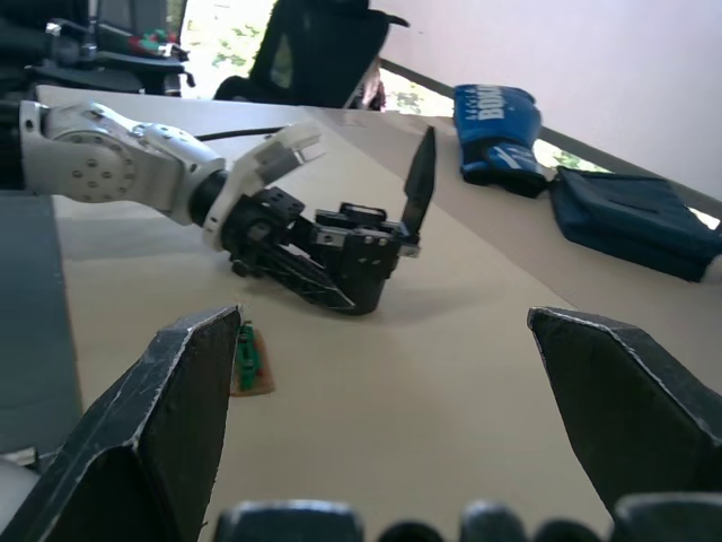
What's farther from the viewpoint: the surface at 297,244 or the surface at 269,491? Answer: surface at 297,244
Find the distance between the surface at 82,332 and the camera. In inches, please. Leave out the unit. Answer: 10.1
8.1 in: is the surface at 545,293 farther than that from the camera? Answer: Yes.
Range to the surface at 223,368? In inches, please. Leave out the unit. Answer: 3.6
